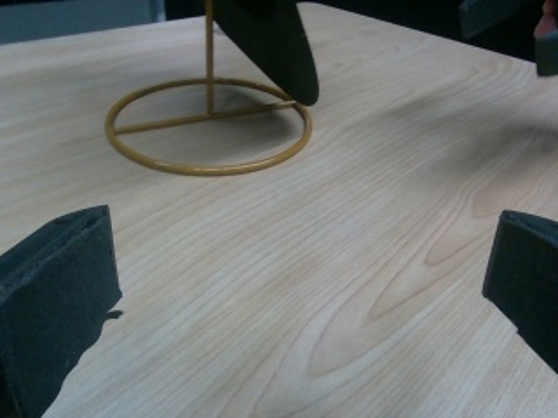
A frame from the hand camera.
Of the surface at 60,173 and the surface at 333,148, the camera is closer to the surface at 60,173.
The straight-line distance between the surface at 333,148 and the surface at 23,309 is 24 cm.
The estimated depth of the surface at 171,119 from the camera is 29 cm.
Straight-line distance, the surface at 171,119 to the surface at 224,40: 23 cm.
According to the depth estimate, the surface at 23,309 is 6 cm from the camera.
